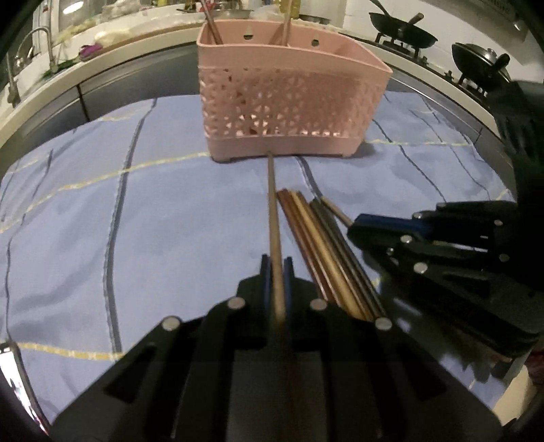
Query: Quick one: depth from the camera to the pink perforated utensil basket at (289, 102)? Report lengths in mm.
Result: approximately 147 mm
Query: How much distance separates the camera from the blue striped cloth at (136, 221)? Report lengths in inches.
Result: approximately 5.2 in
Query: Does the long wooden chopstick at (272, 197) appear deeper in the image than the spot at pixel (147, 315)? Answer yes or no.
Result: yes
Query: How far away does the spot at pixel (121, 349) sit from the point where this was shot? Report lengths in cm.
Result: approximately 8.0 cm
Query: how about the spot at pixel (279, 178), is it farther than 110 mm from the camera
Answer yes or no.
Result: yes
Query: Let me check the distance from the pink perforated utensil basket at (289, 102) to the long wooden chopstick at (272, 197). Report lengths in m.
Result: approximately 0.077 m
